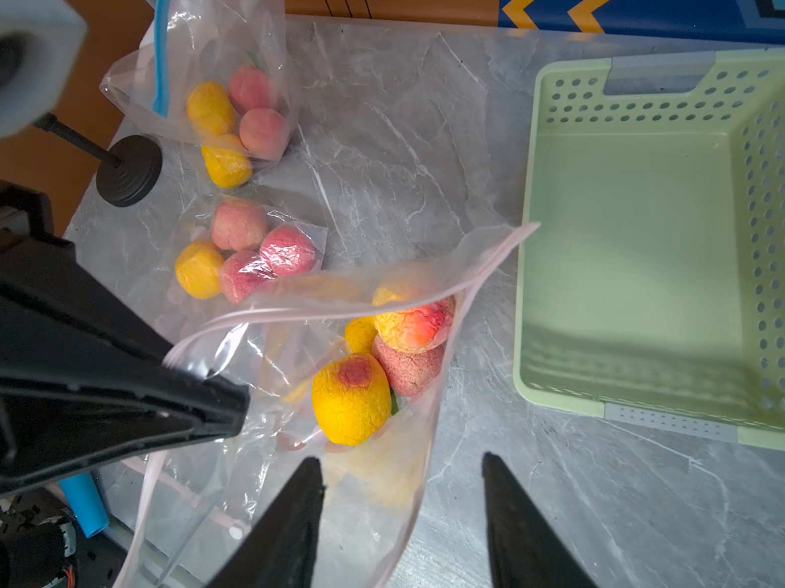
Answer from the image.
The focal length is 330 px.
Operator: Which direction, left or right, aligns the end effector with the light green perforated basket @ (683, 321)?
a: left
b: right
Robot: b
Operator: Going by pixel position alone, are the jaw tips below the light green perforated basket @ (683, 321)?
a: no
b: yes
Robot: b
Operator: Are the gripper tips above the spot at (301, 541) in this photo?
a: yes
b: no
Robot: a
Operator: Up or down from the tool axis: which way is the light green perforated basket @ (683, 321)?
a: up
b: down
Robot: b
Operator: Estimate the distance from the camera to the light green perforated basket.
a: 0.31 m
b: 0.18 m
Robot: a
